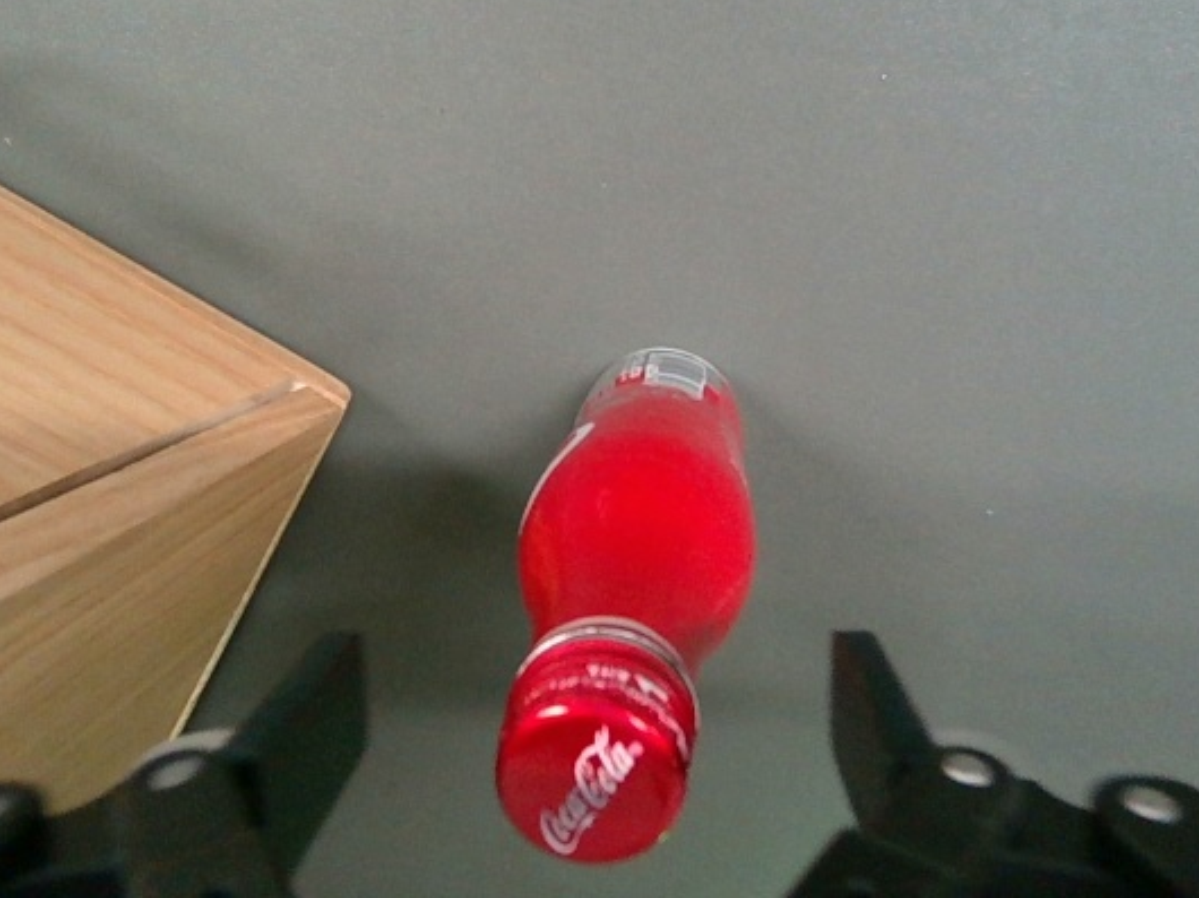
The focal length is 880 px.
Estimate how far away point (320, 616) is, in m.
0.32
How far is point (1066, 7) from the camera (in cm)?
26.5
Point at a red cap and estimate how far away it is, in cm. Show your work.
Location: (598, 734)
Edges: (505, 725), (687, 758)
Apparent size = sqrt((687 - 505)^2 + (758 - 725)^2) = 185 px
Physical size ≈ 2.5 cm
Depth = focal length * physical size / apparent size = 880 * 2.5 / 185 = 11.9 cm
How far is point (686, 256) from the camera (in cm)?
28.5
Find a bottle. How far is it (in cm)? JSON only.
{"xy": [639, 548], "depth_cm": 15.9}
